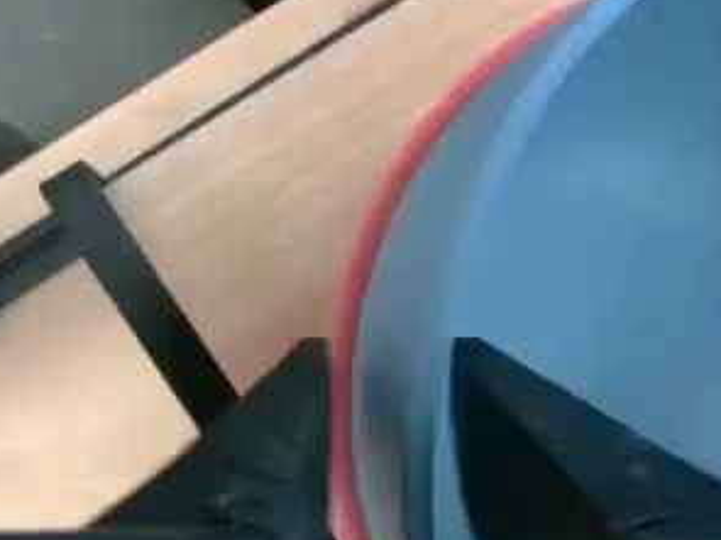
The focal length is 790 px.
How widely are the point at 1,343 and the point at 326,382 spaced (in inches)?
10.97

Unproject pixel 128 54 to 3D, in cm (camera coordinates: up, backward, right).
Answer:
(31.3, -112.2, -33.9)

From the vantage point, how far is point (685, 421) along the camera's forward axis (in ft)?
0.606

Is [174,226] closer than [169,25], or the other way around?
[174,226]

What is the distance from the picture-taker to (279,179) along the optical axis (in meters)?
0.200

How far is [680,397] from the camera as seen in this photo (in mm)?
186

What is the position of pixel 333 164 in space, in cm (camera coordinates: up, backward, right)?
(2.7, -20.2, -0.7)

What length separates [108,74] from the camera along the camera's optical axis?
111.7 centimetres

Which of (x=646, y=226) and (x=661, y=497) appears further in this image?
(x=646, y=226)

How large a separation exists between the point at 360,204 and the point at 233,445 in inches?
5.34

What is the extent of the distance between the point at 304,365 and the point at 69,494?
28.1cm

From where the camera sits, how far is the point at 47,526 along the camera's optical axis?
34.7 cm

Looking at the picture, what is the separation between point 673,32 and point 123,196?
0.418ft

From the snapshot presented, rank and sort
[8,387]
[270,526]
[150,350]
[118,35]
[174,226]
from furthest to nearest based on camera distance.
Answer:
[118,35] → [8,387] → [174,226] → [150,350] → [270,526]

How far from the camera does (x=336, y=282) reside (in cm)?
20.2

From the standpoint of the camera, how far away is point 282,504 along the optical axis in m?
0.064

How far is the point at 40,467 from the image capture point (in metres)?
0.332

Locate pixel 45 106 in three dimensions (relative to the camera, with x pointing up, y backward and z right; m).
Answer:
(0.235, -1.102, -0.453)

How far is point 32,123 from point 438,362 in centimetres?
112.6

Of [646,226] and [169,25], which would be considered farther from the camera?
[169,25]

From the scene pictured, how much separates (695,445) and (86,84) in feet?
3.562

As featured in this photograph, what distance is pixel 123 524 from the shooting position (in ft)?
0.198

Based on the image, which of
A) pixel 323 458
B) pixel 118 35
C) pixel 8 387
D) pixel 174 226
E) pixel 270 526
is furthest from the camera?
pixel 118 35
